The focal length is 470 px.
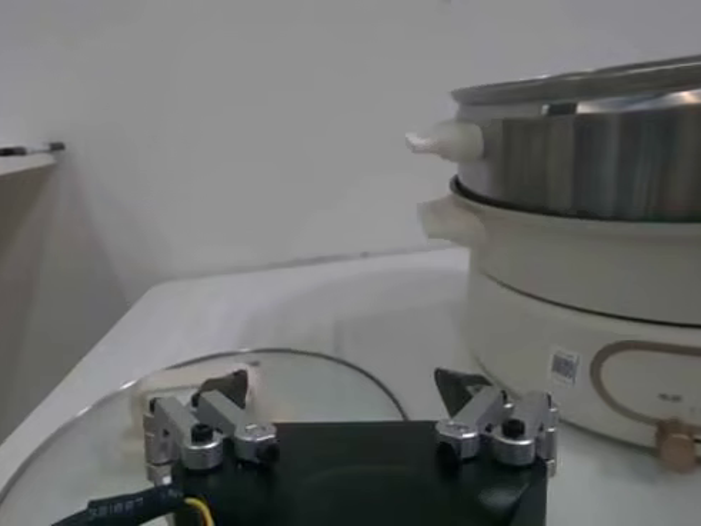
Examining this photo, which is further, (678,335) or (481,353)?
(481,353)

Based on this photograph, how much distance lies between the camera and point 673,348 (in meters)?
0.260

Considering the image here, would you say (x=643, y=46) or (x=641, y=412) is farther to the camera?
(x=643, y=46)

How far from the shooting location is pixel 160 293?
0.644 m

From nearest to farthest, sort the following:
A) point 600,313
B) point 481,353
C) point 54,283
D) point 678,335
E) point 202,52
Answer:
1. point 678,335
2. point 600,313
3. point 481,353
4. point 202,52
5. point 54,283

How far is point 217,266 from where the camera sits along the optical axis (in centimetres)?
69.1

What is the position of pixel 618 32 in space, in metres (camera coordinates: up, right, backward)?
(0.289, 0.335, -0.610)

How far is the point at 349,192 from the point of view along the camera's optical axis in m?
0.664

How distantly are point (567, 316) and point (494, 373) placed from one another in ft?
0.295

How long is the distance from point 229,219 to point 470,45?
1.299 feet

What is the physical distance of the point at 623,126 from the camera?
236 millimetres

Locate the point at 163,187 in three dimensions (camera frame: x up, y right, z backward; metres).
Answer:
(0.107, -0.267, -0.651)

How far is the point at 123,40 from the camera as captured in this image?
0.588 meters

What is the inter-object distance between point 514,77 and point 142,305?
1.880 ft

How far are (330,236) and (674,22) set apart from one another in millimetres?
510

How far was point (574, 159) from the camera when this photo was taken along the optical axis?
0.845 ft

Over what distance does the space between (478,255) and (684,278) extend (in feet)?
0.419

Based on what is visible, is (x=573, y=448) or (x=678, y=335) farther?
(x=573, y=448)

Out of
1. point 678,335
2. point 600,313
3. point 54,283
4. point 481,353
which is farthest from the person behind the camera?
point 54,283

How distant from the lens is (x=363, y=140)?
64.2cm

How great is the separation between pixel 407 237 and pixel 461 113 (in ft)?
1.181

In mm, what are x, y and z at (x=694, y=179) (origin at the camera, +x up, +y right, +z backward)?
(39, 160, -228)

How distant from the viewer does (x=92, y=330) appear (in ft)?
2.341
